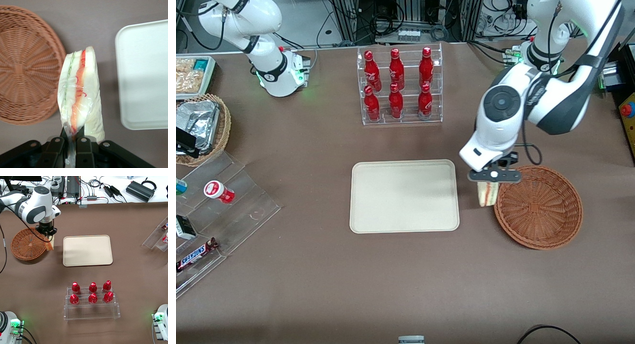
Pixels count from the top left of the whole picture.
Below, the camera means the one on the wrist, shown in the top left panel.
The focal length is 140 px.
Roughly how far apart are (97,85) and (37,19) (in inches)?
8.97

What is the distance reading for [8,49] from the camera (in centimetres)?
36.2

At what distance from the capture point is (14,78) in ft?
1.248

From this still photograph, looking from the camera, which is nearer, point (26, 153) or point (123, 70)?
point (26, 153)

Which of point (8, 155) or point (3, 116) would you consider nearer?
point (8, 155)

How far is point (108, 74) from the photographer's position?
0.353 m

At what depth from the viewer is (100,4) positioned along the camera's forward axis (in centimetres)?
32.2

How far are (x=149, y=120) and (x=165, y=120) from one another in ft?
0.129

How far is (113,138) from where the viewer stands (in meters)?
0.389

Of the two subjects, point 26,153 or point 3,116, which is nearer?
point 26,153

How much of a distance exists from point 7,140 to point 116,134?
0.359m

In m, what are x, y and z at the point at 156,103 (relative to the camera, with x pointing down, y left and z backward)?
(0.051, -0.187, -0.347)

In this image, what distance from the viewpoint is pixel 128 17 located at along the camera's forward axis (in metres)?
0.318

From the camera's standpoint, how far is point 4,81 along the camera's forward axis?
38.9 cm

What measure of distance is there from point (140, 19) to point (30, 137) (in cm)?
45.8

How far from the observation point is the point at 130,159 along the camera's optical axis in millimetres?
91

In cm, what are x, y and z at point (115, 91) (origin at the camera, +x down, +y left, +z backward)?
(1.9, -8.2, -35.9)

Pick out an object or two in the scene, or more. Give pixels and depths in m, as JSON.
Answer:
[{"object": "wrapped sandwich", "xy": [80, 96], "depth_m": 0.146}]
